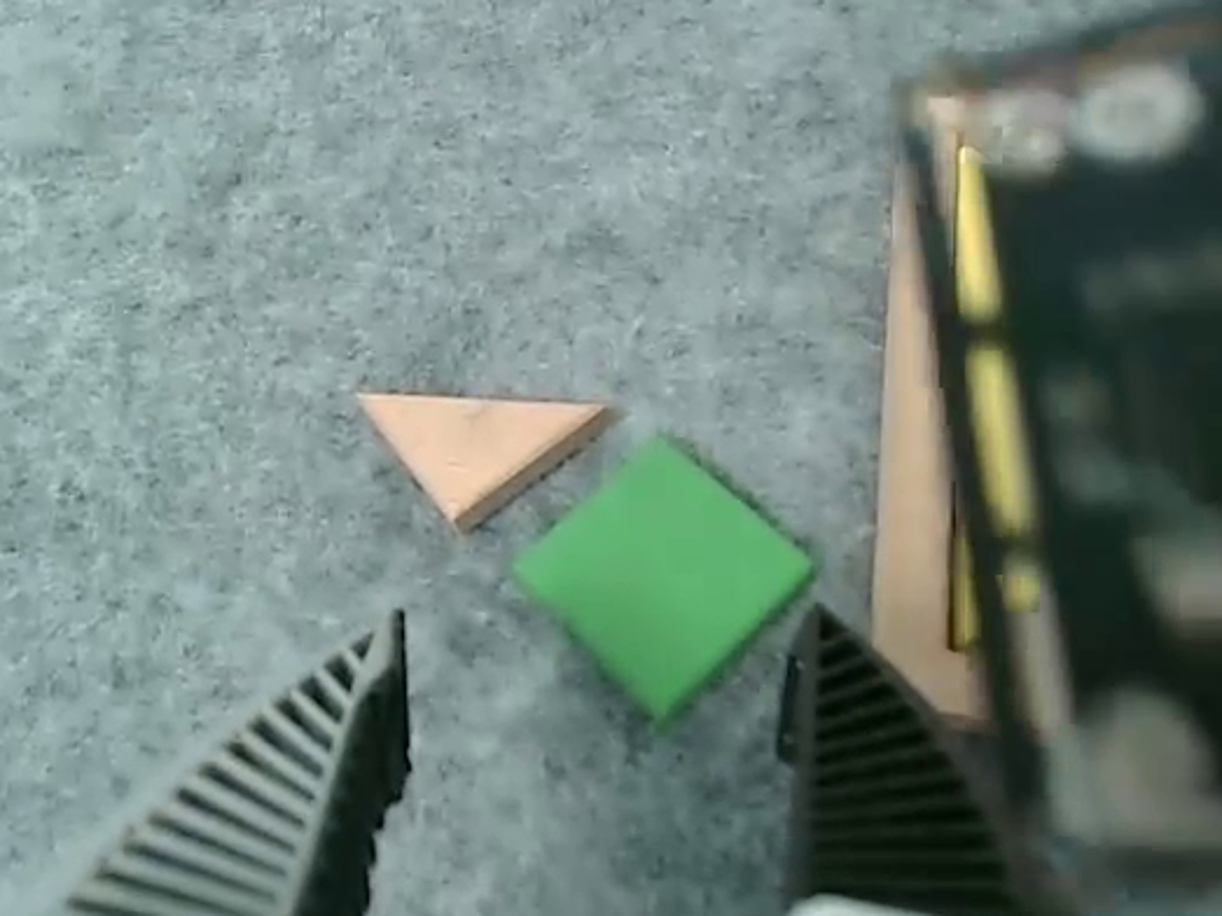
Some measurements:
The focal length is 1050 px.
Operator: If the tan triangle were turned to face the green square, would it be facing to the right or left in the photo? Format: JSON
Robot: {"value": "right"}
Operator: If the tan triangle and the green square were packed into a tray keeping their left-to-right order from the photo, which end would the tan triangle go in, left or right? Format: JSON
Robot: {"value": "left"}
